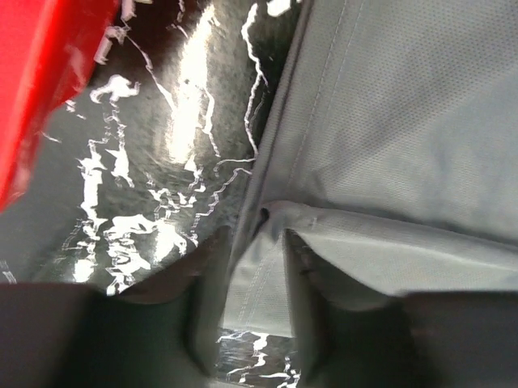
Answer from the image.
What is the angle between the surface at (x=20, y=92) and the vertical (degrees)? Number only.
81
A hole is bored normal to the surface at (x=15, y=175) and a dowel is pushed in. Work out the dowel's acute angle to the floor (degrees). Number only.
2
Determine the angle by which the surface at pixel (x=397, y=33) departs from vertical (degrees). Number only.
89
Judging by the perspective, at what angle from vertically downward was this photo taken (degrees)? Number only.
32
